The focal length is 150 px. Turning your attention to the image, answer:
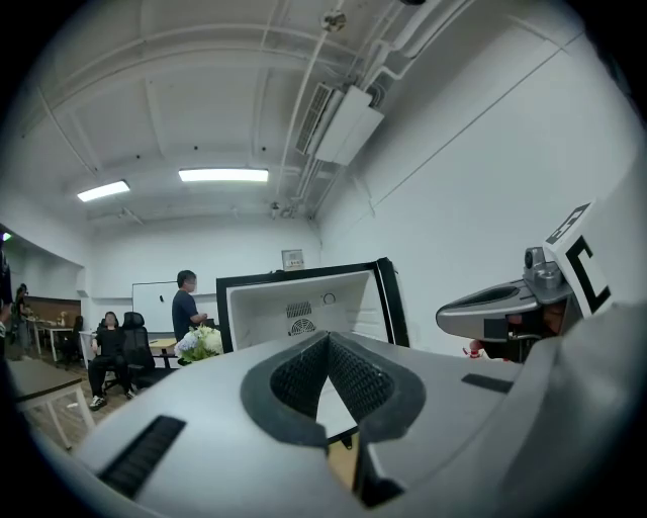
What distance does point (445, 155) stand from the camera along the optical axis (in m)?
1.00

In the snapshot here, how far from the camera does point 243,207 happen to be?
108.75 inches

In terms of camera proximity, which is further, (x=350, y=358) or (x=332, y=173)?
(x=332, y=173)

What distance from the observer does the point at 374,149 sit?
1.75m

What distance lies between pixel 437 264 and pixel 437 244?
18.5 centimetres

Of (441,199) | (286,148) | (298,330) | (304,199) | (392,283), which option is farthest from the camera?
(304,199)

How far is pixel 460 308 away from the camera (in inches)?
4.78

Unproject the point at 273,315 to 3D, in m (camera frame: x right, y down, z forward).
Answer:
(-0.175, 0.199, 0.485)

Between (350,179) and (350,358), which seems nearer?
(350,358)

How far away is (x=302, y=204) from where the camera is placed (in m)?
3.21

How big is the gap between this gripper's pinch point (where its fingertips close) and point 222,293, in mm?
278

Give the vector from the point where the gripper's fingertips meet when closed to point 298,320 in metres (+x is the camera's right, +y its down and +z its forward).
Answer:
(-0.099, 0.166, 0.390)

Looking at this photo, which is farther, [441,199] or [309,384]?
[441,199]

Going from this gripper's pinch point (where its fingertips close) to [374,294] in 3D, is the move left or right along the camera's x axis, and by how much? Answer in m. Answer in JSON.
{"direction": "right", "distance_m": 0.130}

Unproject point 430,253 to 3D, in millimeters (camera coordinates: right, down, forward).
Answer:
(986, -30, 1274)

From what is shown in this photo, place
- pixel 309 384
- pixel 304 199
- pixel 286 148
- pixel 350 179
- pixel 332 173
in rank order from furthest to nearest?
1. pixel 304 199
2. pixel 332 173
3. pixel 350 179
4. pixel 286 148
5. pixel 309 384

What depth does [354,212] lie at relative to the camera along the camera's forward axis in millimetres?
2270

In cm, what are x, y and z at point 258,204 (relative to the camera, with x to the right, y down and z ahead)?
(-133.9, -103.7, 283.2)

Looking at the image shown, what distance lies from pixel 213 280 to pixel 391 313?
122.24 inches

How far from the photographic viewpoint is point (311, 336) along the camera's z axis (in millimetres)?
99

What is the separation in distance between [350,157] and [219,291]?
2209mm

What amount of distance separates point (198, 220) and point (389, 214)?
3.49m

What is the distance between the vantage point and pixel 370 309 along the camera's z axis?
1.400ft

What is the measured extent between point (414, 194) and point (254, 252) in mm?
2853

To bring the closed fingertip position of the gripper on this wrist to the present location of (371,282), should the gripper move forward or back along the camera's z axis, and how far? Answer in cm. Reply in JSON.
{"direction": "forward", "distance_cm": 31.1}

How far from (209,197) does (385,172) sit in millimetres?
3050

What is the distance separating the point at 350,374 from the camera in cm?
7.4
